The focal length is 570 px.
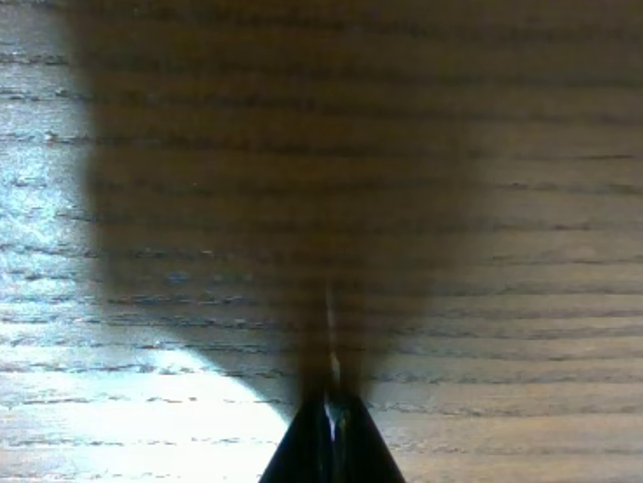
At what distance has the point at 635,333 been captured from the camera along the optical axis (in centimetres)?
9.3

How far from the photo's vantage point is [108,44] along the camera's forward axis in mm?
64

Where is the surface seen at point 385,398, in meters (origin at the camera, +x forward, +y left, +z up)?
(0.095, -0.011, -0.026)

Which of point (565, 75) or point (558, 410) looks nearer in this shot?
point (565, 75)

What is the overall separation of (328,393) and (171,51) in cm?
5.8

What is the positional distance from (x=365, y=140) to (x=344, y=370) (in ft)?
0.126

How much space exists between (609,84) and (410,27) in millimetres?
28

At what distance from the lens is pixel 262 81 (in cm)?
6.8

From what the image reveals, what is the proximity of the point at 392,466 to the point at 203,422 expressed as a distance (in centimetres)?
3.6

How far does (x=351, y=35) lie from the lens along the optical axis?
0.066m

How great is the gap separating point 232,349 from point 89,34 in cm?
4.8

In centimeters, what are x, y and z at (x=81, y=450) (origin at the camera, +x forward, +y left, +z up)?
(9.3, 4.0, -3.5)

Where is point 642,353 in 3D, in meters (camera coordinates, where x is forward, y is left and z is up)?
(0.095, -0.054, -0.019)

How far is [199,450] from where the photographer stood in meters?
0.096

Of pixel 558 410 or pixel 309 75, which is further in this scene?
pixel 558 410

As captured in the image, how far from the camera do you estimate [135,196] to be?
73mm

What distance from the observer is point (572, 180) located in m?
0.078

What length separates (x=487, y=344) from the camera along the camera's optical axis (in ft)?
0.298

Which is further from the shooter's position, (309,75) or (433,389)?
(433,389)

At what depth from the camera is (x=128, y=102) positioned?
6.7 cm

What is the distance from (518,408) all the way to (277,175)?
61mm
